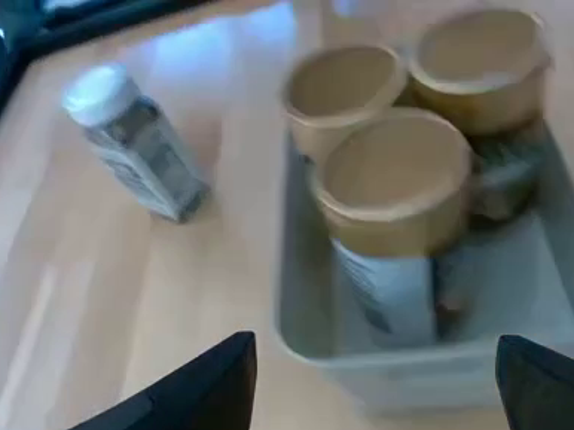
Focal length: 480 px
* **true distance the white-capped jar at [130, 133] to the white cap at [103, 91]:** 1.1 inches
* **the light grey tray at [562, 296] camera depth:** 9.9 inches
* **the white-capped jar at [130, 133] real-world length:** 4.4 inches
